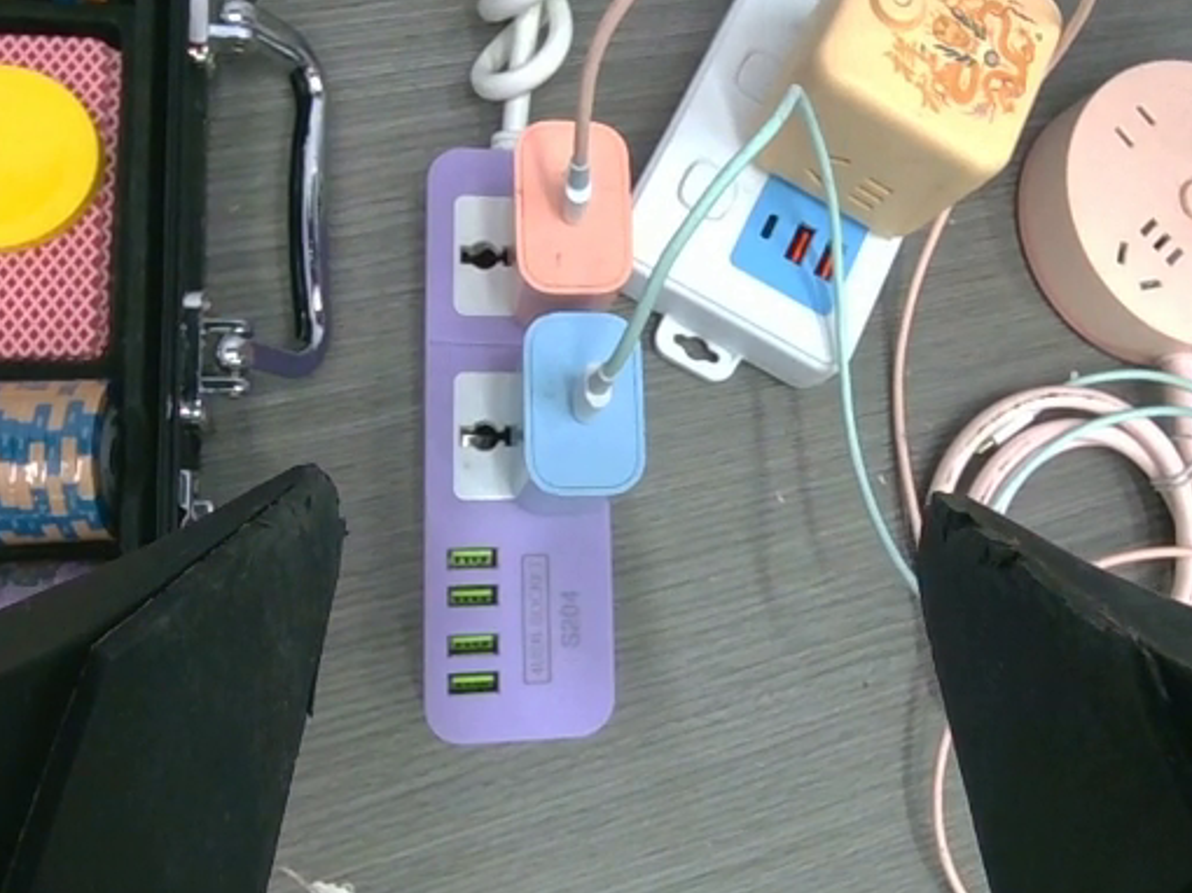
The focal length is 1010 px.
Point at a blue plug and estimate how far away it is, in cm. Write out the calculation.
Position in the image: (580, 442)
Edge pixels: (580, 509), (588, 313)
Size in pixels = √((588 - 580)² + (509 - 313)²) = 196 px
Actual size ≈ 4.5 cm
Distance = focal length × actual size / size in pixels = 1010 × 4.5 / 196 = 23.2 cm
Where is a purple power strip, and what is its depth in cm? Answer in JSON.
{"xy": [517, 564], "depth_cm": 26.2}
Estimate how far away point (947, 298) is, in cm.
33.8
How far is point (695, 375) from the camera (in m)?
0.31
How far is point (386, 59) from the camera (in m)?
0.31
